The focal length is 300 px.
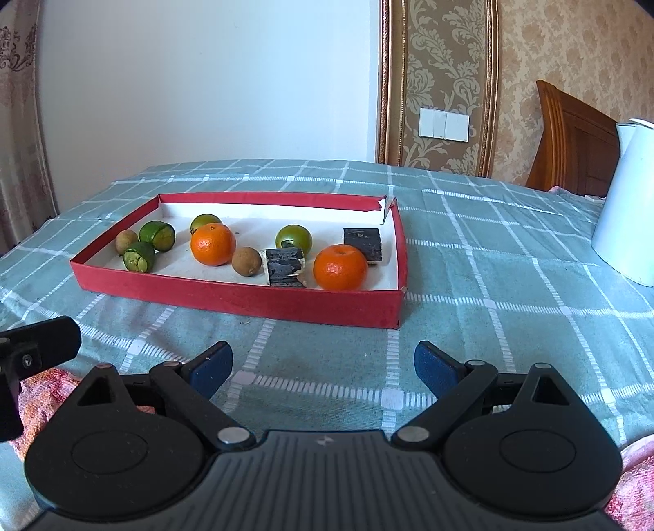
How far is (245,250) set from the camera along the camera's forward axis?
0.260 m

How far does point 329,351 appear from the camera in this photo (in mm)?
197

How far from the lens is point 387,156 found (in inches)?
32.76

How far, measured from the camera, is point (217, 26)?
648 mm

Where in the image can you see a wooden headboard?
(572, 135)

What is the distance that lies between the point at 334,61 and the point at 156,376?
944 millimetres

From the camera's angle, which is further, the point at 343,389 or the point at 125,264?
the point at 125,264

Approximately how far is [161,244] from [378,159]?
0.701 metres

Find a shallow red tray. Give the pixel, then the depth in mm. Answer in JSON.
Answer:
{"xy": [229, 294], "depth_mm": 209}

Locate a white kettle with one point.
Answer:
(625,204)

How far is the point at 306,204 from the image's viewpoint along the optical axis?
1.182 ft

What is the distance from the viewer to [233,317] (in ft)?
0.731

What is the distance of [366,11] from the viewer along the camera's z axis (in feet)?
2.178

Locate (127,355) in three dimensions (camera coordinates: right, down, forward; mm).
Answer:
(-141, 60, 180)

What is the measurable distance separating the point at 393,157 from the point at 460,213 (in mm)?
488

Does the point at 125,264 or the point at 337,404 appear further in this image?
the point at 125,264

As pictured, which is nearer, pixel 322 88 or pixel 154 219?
pixel 154 219

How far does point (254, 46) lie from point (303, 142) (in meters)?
0.350

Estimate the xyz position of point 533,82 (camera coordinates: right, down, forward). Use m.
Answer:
(0.763, -0.692, 0.754)

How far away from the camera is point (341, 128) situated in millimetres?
864
